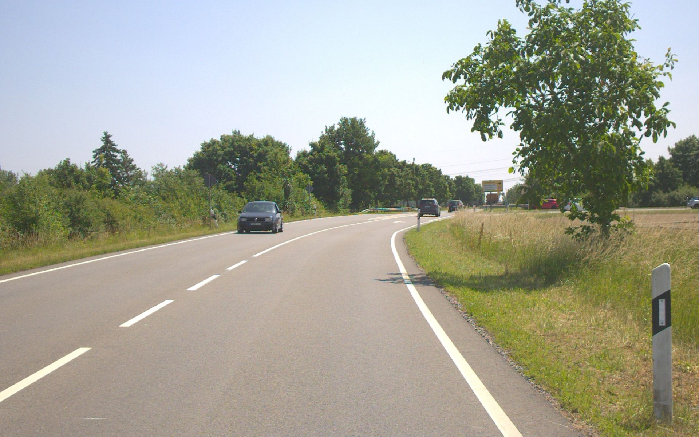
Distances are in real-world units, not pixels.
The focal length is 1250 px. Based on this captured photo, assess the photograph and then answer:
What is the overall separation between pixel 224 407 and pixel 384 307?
27.9ft

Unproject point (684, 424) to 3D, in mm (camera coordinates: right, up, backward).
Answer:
(2234, -1382, -8270)

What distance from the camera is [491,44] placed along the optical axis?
25164mm

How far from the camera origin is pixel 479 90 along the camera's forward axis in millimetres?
23693

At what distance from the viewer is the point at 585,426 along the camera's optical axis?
8482 millimetres

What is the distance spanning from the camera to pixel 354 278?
23702mm

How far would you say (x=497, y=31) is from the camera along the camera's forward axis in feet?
80.6

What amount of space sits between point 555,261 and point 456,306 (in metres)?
4.86

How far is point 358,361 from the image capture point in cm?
1170

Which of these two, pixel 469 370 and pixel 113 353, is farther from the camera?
pixel 113 353

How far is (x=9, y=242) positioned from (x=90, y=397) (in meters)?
26.6

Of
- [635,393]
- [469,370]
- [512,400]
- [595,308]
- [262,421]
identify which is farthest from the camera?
[595,308]

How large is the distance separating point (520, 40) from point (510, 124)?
2091 millimetres

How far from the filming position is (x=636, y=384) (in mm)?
10912

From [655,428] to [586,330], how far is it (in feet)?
22.5

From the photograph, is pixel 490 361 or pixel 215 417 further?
pixel 490 361

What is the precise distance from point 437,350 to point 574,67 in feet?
36.3

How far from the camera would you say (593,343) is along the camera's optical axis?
13647 mm

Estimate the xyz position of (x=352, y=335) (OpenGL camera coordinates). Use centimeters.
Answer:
(6, -134, -1384)

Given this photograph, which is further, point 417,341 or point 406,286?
point 406,286

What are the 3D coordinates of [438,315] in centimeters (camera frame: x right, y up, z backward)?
(119, -130, -1616)

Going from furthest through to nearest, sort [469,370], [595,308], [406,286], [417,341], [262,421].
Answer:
[406,286] > [595,308] > [417,341] > [469,370] > [262,421]

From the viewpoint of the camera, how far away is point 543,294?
1996 cm
